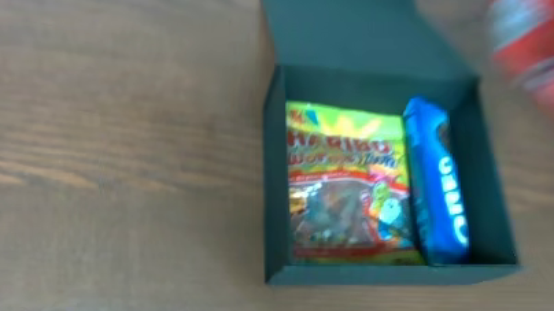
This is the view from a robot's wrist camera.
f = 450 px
Question: What's the depth of the spot at pixel (191, 144) in this frame? Tell me briefly.
Answer: Close to 42.9 cm.

Question: Along the viewing direction, how far away is the spot at pixel (207, 197)? Tell me briefly.
Answer: About 40.9 cm from the camera.

Question: does the spot at pixel (6, 65) exceed 70 cm in distance from the camera
Answer: no

